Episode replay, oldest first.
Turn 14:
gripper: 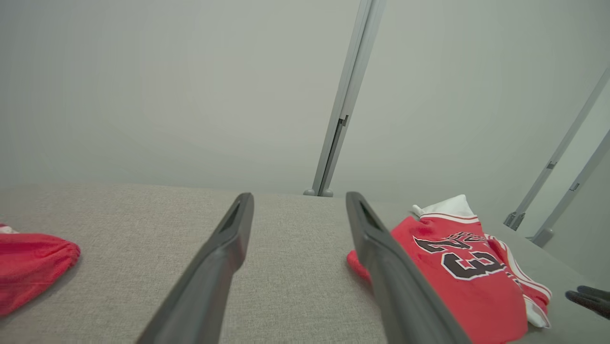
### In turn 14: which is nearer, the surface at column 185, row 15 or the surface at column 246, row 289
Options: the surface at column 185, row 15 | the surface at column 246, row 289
the surface at column 246, row 289

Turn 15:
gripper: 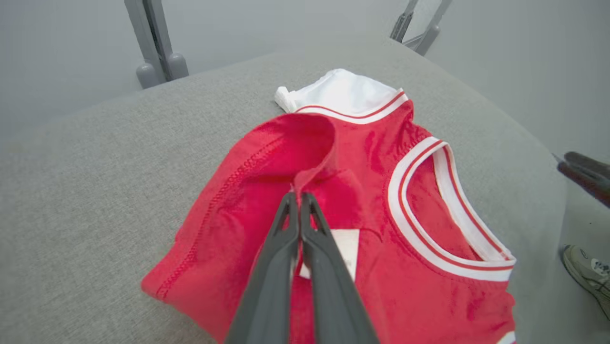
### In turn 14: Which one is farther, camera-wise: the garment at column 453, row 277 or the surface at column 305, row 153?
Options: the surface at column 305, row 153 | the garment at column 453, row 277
the surface at column 305, row 153

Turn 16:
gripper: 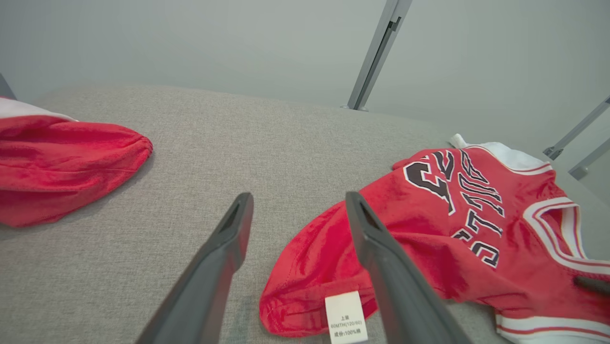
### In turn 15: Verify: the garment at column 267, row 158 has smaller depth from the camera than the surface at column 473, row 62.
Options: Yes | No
Yes

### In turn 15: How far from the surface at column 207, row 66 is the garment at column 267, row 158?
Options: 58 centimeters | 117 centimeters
58 centimeters

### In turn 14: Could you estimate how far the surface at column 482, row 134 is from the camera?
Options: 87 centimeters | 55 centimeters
87 centimeters

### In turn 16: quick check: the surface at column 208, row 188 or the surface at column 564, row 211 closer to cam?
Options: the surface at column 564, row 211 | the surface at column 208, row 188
the surface at column 208, row 188

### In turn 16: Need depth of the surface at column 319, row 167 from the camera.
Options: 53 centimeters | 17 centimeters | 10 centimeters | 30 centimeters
30 centimeters

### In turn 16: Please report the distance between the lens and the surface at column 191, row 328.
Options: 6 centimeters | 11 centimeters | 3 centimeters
6 centimeters

